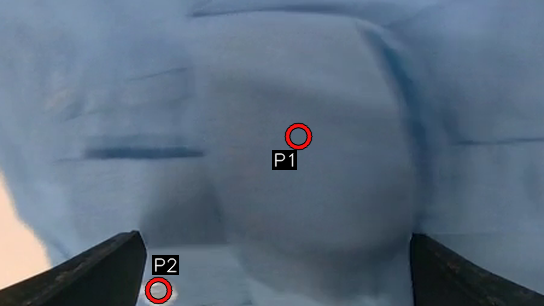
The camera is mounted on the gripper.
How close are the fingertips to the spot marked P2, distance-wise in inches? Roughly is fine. The spot marked P2 is 2 in away.
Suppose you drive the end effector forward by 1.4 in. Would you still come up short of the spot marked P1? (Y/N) N
